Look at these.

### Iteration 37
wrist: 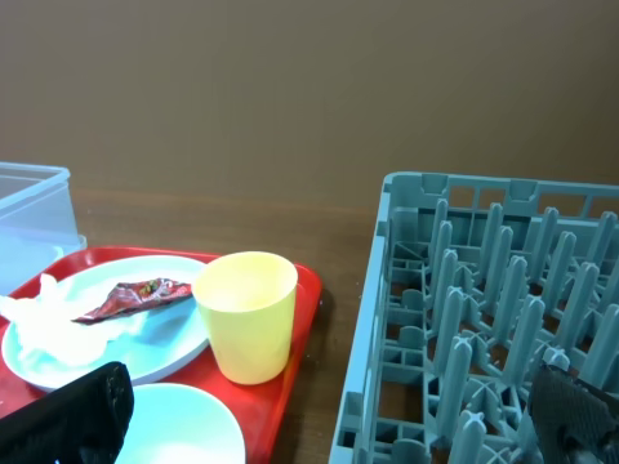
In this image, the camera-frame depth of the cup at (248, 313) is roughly 28.3 centimeters.

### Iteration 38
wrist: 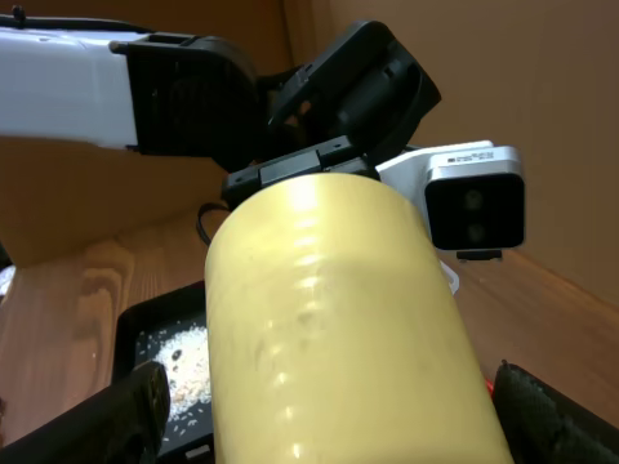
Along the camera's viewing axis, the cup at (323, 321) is 7.9 centimeters out.
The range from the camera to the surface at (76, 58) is 21.2 centimeters.
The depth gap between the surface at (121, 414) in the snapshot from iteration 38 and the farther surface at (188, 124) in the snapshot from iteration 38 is 15.1 centimeters.
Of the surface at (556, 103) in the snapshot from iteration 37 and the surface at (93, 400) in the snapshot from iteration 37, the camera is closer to the surface at (93, 400) in the snapshot from iteration 37.

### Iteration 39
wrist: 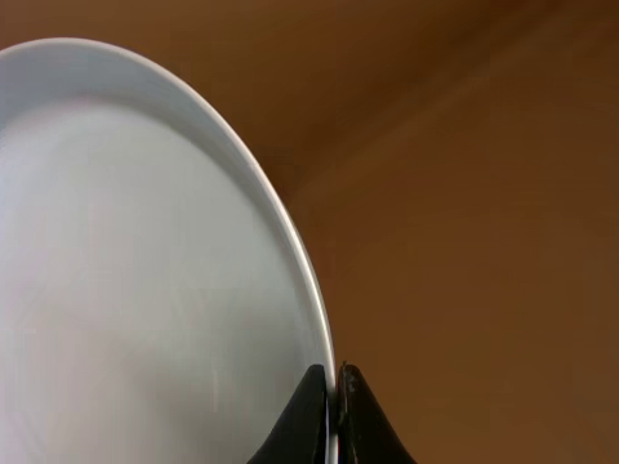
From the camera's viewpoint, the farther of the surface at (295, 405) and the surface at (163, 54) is the surface at (163, 54).
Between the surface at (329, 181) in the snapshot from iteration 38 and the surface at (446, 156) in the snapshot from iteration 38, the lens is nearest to the surface at (329, 181) in the snapshot from iteration 38.
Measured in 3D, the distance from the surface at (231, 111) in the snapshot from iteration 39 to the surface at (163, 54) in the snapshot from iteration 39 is 7.9 centimeters.

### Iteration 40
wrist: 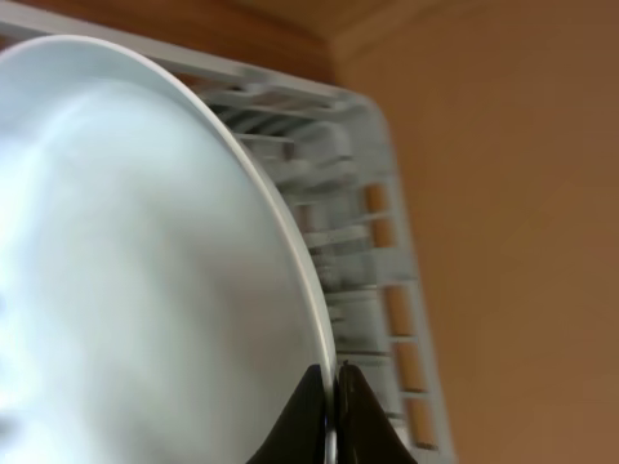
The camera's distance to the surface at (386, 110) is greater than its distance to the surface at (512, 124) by 7.9 centimeters.
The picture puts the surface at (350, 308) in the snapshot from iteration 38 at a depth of 8.1 centimeters.
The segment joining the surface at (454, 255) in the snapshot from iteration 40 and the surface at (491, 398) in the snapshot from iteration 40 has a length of 14.2 centimeters.
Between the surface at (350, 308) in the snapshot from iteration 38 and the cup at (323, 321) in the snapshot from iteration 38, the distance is 0.6 centimeters.
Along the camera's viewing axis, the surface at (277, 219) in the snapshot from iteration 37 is 59.6 centimeters out.
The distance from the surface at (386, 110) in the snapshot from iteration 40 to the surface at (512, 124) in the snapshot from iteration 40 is 13.5 centimeters.
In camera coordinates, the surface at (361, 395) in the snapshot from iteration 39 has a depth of 7.5 centimeters.
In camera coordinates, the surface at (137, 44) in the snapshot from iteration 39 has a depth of 32.6 centimeters.
